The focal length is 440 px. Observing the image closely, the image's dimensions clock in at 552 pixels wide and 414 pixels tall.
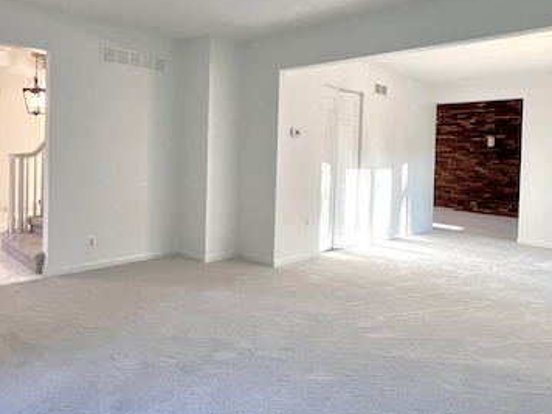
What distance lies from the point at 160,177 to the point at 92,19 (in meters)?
1.90

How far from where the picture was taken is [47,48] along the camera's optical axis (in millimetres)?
4293

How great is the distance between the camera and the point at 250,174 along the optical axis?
5423 mm

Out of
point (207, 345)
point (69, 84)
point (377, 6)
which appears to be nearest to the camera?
point (207, 345)

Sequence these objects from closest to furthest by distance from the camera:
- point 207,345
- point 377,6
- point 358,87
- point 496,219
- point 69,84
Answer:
point 207,345, point 377,6, point 69,84, point 358,87, point 496,219

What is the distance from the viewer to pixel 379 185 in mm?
6936

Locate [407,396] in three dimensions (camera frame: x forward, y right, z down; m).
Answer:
(2.55, 0.75, 1.06)

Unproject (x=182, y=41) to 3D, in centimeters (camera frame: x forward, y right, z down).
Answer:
(531, -115, -206)

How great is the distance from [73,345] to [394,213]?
545 centimetres

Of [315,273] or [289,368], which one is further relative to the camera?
[315,273]

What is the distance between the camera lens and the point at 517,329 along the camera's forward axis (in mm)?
3503

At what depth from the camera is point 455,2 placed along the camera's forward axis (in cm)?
334

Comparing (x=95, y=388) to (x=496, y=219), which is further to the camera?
(x=496, y=219)

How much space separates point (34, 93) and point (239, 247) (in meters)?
3.64

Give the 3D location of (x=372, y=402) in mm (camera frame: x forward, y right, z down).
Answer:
(2491, 538, 1059)

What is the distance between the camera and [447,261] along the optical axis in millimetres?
5707

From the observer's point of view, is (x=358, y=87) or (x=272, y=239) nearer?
(x=272, y=239)

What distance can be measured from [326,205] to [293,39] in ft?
7.56

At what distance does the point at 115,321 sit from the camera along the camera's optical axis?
11.6ft

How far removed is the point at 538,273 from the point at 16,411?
17.2 ft

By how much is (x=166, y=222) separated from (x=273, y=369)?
315 cm

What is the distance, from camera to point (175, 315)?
3671mm

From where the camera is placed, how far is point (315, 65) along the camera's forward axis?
4570 millimetres
